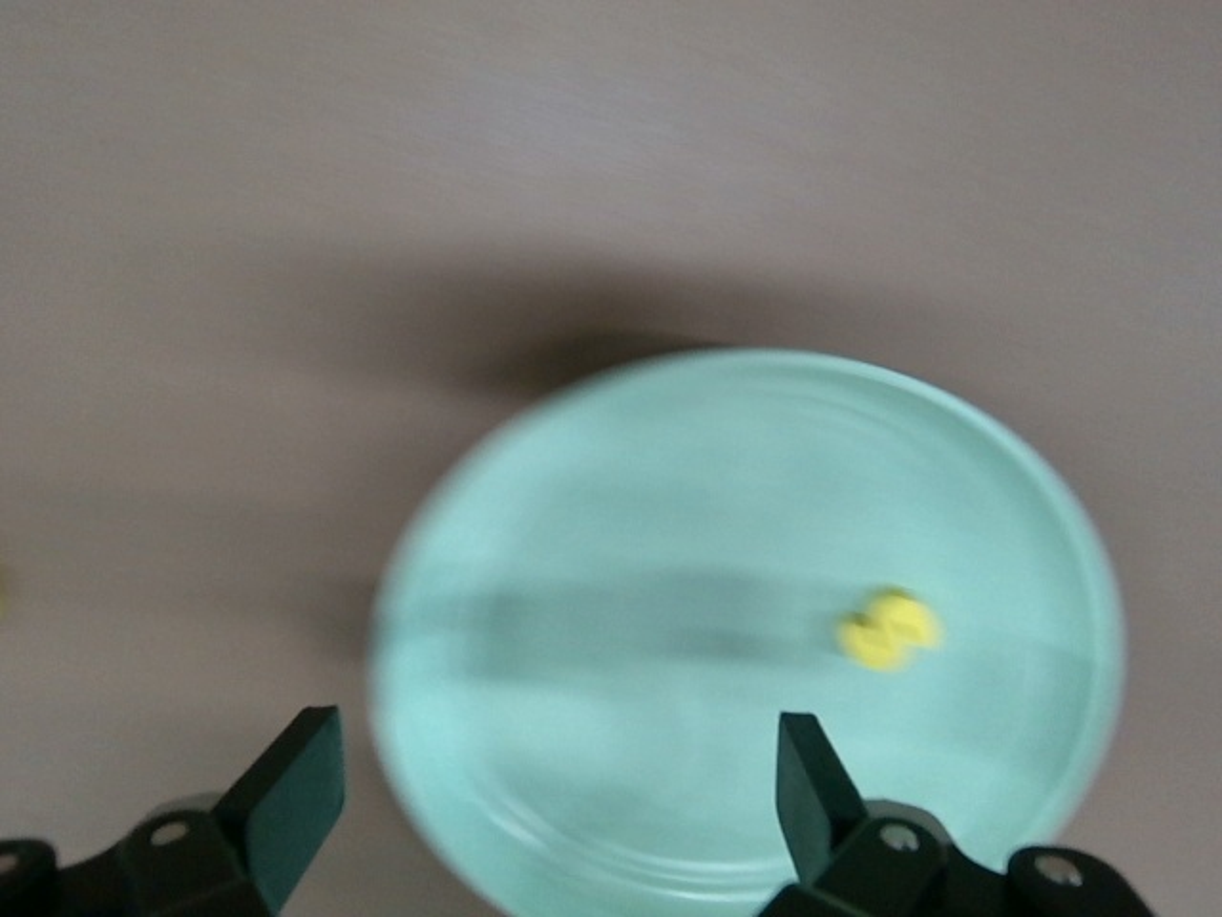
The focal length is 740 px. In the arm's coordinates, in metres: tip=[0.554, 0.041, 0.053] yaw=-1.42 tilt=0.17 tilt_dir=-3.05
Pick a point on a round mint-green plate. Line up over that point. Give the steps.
Round mint-green plate: at (631, 583)
Going straight down, the gripper lands at: (578, 620)
Gap right in the picture ≈ 0.016 m
Gap up in the picture ≈ 0.011 m
Picture right, in the arm's axes = (cos(yaw), sin(yaw)) = (cos(-1.42), sin(-1.42)) = (0.150, -0.989)
Picture up, in the arm's axes = (-sin(yaw), cos(yaw)) = (0.989, 0.150)
Move = gap right · picture right + gap up · picture up = 0.016 · (0.150, -0.989) + 0.011 · (0.989, 0.150) = (0.013, -0.014) m
New position = tip + move = (0.554, 0.041) + (0.013, -0.014) = (0.567, 0.027) m
Distance to move = √(0.013² + (-0.014)²) = 0.019 m
Lined up before the move (within 0.02 m)? 0.019 < 0.02, so yes
